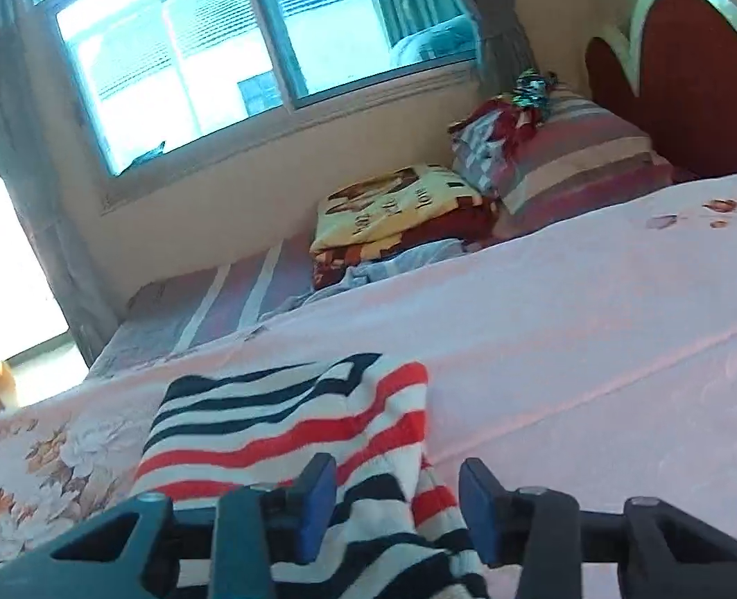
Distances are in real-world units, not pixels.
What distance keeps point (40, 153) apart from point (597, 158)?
78.48 inches

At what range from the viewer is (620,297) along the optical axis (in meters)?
0.40

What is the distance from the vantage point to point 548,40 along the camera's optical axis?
173.1 cm

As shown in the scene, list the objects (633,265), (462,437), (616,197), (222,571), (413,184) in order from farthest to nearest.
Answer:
(413,184) > (616,197) > (633,265) > (462,437) > (222,571)

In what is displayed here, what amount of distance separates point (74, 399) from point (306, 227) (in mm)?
1454

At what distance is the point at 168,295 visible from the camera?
1.84 meters

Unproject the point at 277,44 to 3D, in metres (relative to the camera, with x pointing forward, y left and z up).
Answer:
(1.805, 0.359, 0.992)

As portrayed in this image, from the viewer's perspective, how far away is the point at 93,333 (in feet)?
6.35

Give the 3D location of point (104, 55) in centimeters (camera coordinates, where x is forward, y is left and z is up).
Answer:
(180.9, 112.3, 105.3)

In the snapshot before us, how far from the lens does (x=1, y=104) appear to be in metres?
1.55

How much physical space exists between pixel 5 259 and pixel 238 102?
1686mm

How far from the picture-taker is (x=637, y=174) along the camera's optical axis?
1169 mm

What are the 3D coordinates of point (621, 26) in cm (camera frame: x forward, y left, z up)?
(146.1, -85.3, 97.7)

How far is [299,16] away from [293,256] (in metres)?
1.10

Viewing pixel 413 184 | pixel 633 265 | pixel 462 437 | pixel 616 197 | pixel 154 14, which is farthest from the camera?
pixel 154 14

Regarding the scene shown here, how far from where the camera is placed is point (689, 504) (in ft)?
0.70

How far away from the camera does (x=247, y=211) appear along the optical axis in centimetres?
193.5

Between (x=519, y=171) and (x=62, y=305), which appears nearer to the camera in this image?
(x=519, y=171)

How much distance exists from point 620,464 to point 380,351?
239 millimetres

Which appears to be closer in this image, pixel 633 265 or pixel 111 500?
pixel 111 500

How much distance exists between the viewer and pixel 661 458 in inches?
9.73

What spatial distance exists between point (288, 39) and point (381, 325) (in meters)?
1.79

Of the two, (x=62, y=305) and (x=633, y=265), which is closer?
(x=633, y=265)
